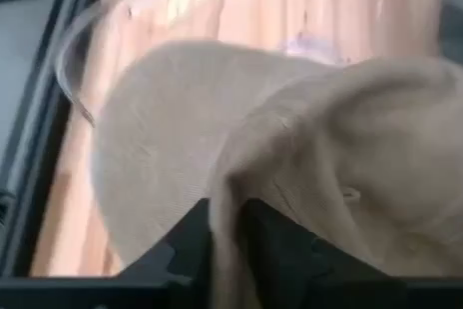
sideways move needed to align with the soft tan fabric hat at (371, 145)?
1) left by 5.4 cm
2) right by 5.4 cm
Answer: 2
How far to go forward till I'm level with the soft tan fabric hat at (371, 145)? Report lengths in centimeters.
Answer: 2.0 cm.
